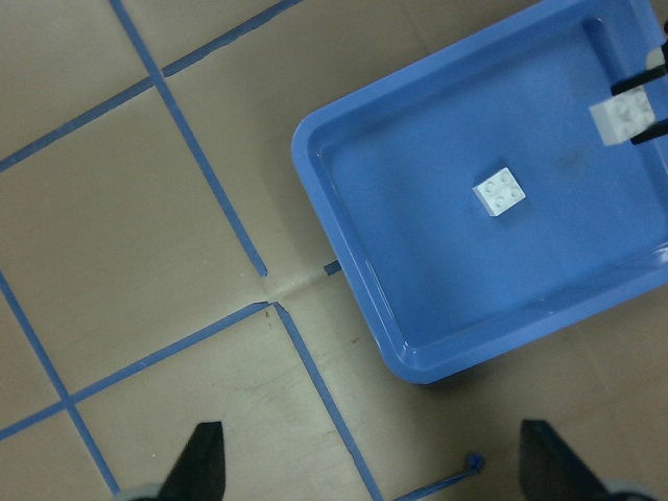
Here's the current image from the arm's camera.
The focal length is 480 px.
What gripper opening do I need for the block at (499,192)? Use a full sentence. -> The block at (499,192) measures 1.4 inches across.
